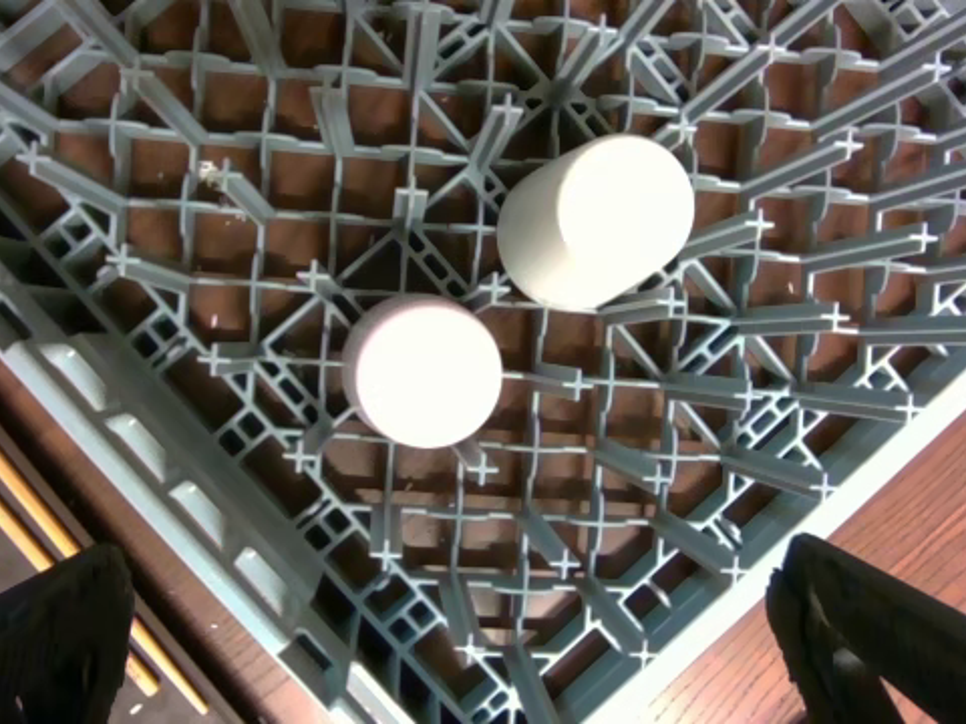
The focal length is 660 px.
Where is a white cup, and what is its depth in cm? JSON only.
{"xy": [596, 214], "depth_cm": 25.8}
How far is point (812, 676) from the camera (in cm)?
8.6
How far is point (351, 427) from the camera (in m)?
0.343
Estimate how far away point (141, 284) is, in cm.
33.6
